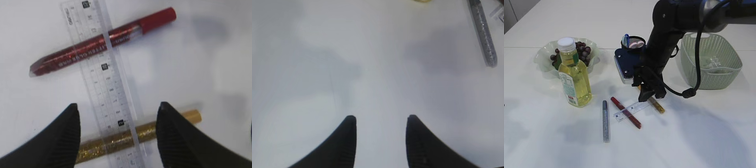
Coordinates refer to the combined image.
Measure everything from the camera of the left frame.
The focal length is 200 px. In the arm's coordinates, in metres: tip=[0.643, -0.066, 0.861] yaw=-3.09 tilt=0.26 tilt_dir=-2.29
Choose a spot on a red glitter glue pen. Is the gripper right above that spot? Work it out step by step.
Red glitter glue pen: pixel (103, 42)
Spot straight below the gripper: (103, 77)
Gap right in the image ≈ -0.001 m
Gap up in the image ≈ 0.032 m
Image right, in the arm's axes = (cos(yaw), sin(yaw)) = (cos(-3.09), sin(-3.09)) = (-0.999, -0.052)
Image up, in the arm's axes = (-sin(yaw), cos(yaw)) = (0.052, -0.999)
Move = gap right × image right + gap up × image up = -0.001 × (-0.999, -0.052) + 0.032 × (0.052, -0.999) = (0.003, -0.032) m
Goal = tip + move = (0.643, -0.066) + (0.003, -0.032) = (0.646, -0.098) m
Length of the move = √(0.003² + (-0.032)²) = 0.032 m
Lined up (within 0.02 m)? 0.032 ≥ 0.02, so no
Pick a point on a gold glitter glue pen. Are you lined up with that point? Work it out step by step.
Gold glitter glue pen: pixel (127, 137)
Spot straight below the gripper: (103, 77)
Gap right in the image ≈ 0.019 m
Gap up in the image ≈ -0.055 m
Image right, in the arm's axes = (cos(yaw), sin(yaw)) = (cos(-3.09), sin(-3.09)) = (-0.999, -0.052)
Image up, in the arm's axes = (-sin(yaw), cos(yaw)) = (0.052, -0.999)
Move = gap right × image right + gap up × image up = 0.019 × (-0.999, -0.052) + (-0.055) × (0.052, -0.999) = (-0.022, 0.054) m
Goal = tip + move = (0.643, -0.066) + (-0.022, 0.054) = (0.621, -0.012) m
Length of the move = √((-0.022)² + 0.054²) = 0.058 m
Lined up (within 0.02 m)? 0.058 ≥ 0.02, so no
